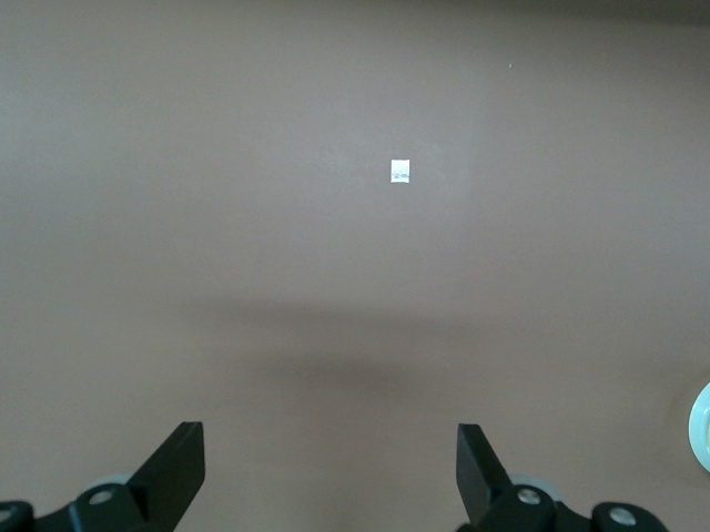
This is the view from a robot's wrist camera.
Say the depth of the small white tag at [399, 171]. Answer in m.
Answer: It's roughly 0.567 m from the lens.
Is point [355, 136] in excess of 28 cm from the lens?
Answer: Yes
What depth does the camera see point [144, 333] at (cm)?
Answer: 60.1 cm from the camera.
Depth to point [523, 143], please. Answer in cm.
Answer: 55.9 cm from the camera.
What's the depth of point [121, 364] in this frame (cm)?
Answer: Point [121, 364] sits about 60.8 cm away.
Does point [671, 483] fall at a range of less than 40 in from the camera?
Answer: Yes
